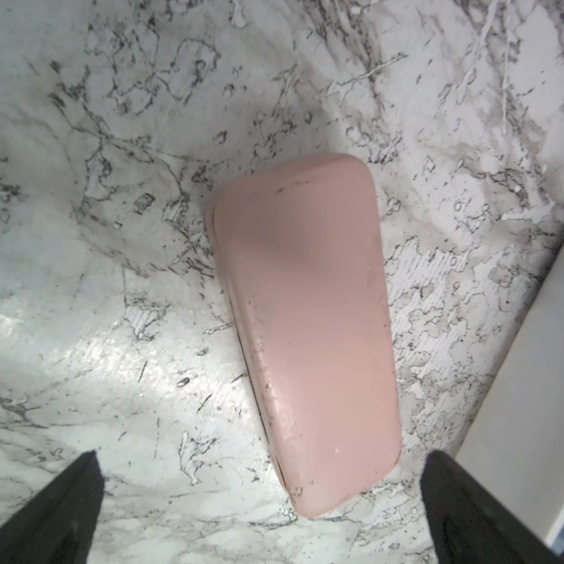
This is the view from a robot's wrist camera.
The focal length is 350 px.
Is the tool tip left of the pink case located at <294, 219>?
Yes
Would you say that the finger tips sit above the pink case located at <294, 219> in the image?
No
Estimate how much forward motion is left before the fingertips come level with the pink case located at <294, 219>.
Approx. 0.062 m
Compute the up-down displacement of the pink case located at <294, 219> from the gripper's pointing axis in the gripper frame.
Up 0.046 m
